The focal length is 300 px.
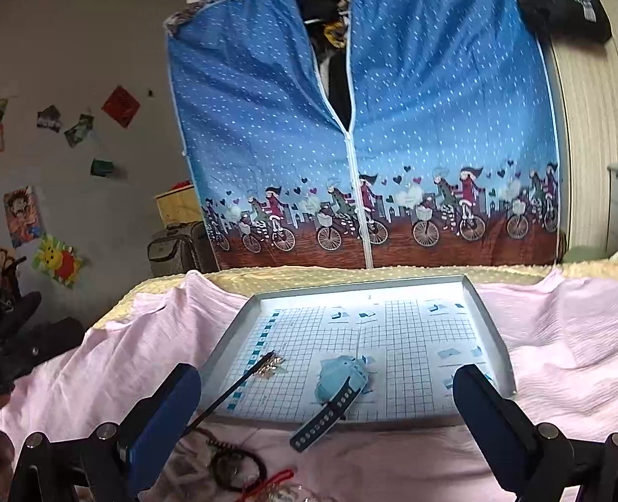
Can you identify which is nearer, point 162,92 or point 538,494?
point 538,494

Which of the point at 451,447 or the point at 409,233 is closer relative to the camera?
the point at 451,447

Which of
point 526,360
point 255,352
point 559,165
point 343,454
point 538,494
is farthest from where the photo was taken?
point 559,165

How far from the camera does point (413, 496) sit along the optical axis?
164mm

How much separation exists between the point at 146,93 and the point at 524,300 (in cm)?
303.0

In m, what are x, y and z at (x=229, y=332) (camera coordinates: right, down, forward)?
(-0.116, 0.115, 0.415)

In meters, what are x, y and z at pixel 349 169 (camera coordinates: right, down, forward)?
(0.138, -0.285, 1.021)

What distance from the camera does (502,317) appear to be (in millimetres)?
338

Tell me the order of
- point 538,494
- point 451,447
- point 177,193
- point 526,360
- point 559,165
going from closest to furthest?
point 538,494, point 451,447, point 526,360, point 559,165, point 177,193

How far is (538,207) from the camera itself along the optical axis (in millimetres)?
845

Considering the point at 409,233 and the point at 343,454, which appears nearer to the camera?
the point at 343,454

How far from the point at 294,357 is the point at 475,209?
840mm

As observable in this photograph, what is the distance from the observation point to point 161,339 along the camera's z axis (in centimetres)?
43.8

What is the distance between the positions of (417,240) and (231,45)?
1076 millimetres

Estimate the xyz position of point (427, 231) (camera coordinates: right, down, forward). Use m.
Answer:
(0.410, -0.072, 0.998)

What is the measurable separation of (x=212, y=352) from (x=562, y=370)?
16.72 inches

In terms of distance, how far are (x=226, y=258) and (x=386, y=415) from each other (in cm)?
123.0

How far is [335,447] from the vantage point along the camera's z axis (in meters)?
0.233

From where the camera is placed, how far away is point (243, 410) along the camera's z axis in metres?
0.307

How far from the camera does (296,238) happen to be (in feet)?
3.938

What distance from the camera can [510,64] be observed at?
68.8cm

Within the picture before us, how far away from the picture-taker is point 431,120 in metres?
0.863

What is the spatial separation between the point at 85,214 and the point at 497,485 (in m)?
2.438
